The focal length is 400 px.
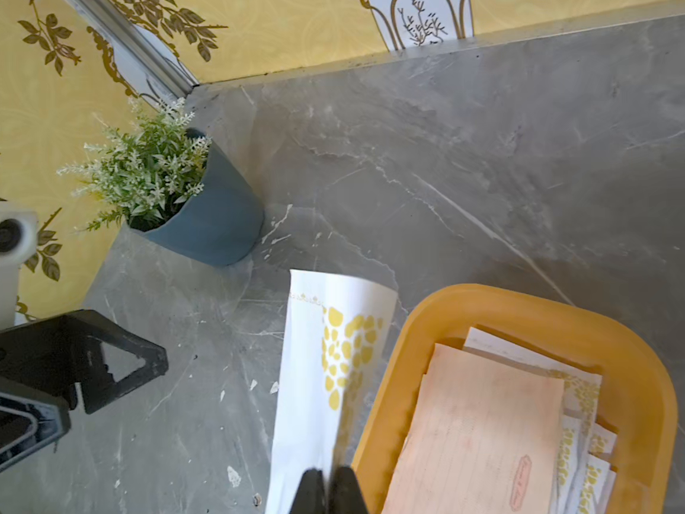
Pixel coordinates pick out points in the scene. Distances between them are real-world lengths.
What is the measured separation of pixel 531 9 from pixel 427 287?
1.088 feet

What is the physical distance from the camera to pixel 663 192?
343 mm

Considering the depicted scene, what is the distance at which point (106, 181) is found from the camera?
1.252 ft

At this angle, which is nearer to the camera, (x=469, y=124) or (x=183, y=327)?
(x=469, y=124)

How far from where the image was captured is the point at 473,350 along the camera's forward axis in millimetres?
326

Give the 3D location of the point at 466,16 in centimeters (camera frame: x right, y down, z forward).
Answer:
(15.0, -27.6, 50.7)

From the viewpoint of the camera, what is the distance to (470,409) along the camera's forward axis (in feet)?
0.993

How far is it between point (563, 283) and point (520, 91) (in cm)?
21.6

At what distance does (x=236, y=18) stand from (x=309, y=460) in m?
0.670

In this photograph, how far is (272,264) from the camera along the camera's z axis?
0.492 meters

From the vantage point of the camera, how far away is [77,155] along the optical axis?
66.9 cm

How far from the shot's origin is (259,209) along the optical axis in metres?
0.529

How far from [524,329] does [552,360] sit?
0.030 meters

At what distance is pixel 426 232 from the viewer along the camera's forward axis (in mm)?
421

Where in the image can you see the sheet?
(321, 371)

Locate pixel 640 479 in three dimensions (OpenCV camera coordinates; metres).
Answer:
(0.166, 0.117, 0.234)

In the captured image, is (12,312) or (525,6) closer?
(12,312)

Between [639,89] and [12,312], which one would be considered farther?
[639,89]
